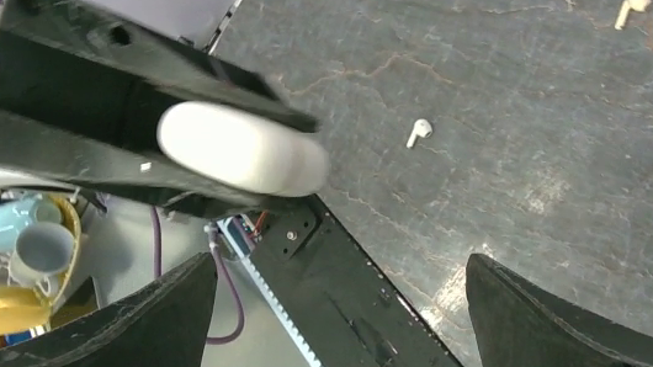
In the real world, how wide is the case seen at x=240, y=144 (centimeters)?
In reality, the case seen at x=240, y=144 is 2.3 cm wide.

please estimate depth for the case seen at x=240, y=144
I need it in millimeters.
The case seen at x=240, y=144 appears at a camera distance of 143 mm.

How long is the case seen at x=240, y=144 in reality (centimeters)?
At full length, the case seen at x=240, y=144 measures close to 5.9 cm.

